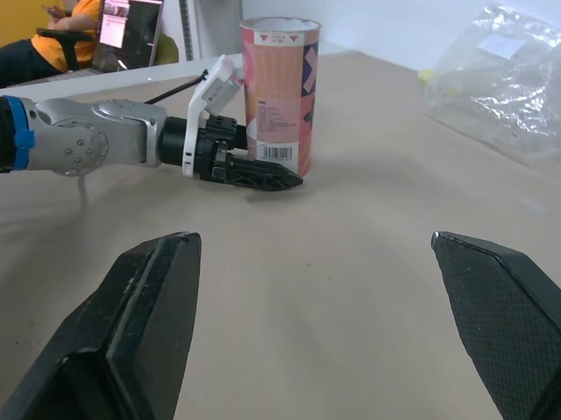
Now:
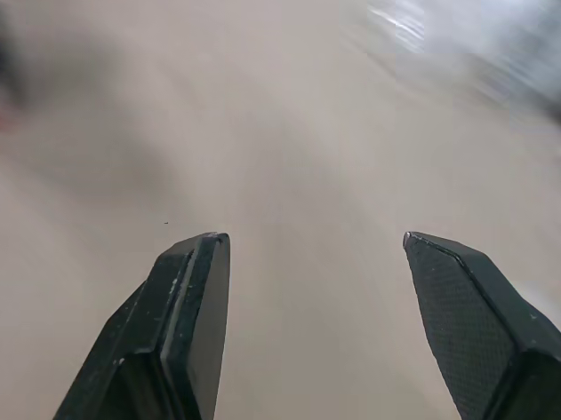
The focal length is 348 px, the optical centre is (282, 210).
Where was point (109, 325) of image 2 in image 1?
on the gripper
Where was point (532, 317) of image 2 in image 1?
on the gripper
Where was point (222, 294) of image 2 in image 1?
on the gripper
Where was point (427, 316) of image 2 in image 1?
on the gripper
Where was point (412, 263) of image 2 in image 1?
on the gripper
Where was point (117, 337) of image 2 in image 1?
on the gripper
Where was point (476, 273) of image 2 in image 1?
on the gripper
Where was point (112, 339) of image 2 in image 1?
on the gripper
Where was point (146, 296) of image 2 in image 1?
on the gripper
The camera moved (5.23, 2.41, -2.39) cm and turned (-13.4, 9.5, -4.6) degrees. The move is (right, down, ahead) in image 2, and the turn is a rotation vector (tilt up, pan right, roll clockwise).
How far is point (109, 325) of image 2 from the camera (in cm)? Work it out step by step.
Same point in image 1: it moves with the camera, so can't triangulate
Estimated depth ≈ 6.1 cm
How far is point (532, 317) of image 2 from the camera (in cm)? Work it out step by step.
Same point in image 1: it moves with the camera, so can't triangulate
Estimated depth ≈ 6.0 cm
